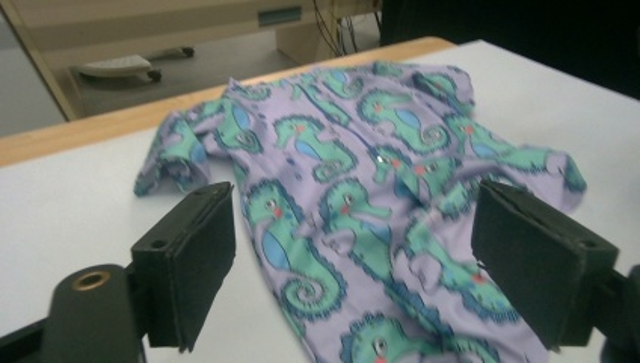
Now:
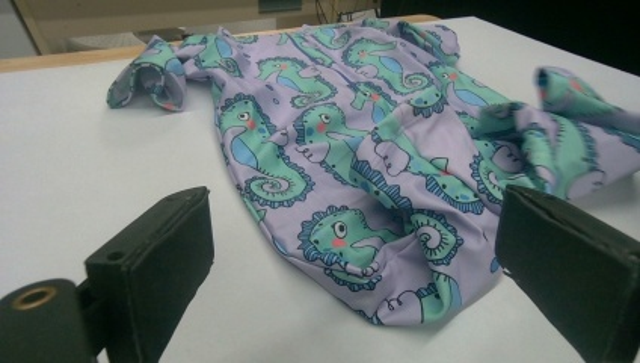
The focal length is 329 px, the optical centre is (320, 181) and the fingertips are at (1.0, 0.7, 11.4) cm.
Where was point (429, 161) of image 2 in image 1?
[460, 265]
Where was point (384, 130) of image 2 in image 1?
[416, 243]
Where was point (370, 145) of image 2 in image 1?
[404, 262]
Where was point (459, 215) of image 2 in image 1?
[501, 342]
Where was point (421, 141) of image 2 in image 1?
[451, 244]
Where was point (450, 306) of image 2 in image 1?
out of view
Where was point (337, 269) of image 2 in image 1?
out of view
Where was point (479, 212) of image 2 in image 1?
[517, 325]
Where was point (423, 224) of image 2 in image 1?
[464, 348]
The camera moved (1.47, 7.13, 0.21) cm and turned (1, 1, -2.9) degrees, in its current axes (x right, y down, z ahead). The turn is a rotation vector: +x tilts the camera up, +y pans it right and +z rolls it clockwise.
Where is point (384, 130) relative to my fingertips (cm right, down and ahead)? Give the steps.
In image 1: (416, 243)
Lens distortion: small
Corrected for the turn = (416, 243) rotated by (-1, -1, 2.9) degrees = (407, 253)
Parallax in y = 253 - 130 = 123 px
Pixels from centre = 253 - 181 = 72 px
Depth = (focal length * move down - pixels from centre * move ahead) / parallax = (329 * 7.13 - 72 * 0.21) / 123 = (2345.77 - 15.12) / 123 = 2330.65 / 123 = 18.9 cm
Right of the camera = (x - centre x) * depth / focal length = (384 - 320) * 18.9 / 329 = 3.7 cm
Down from the camera = (y - centre y) * depth / focal length = (130 - 181) * 18.9 / 329 = -2.9 cm
Offset = (right, down, depth) - fingertips = (3.7, -2.9, 18.9) - (1.0, 0.7, 11.4) = (2.7, -3.6, 7.5) cm
Would the fingertips close on that exact spot? no
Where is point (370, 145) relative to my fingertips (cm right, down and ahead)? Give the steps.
In image 1: (404, 262)
Lens distortion: small
Corrected for the turn = (404, 262) rotated by (-1, -1, 2.9) degrees = (394, 272)
Parallax in y = 272 - 145 = 127 px
Pixels from centre = 272 - 181 = 91 px
Depth = (focal length * move down - pixels from centre * move ahead) / parallax = (329 * 7.13 - 91 * 0.21) / 127 = (2345.77 - 19.11) / 127 = 2326.66 / 127 = 18.3 cm
Right of the camera = (x - centre x) * depth / focal length = (370 - 320) * 18.3 / 329 = 2.8 cm
Down from the camera = (y - centre y) * depth / focal length = (145 - 181) * 18.3 / 329 = -2.0 cm
Offset = (right, down, depth) - fingertips = (2.8, -2.0, 18.3) - (1.0, 0.7, 11.4) = (1.8, -2.7, 6.9) cm
Would the fingertips close on that exact spot? no
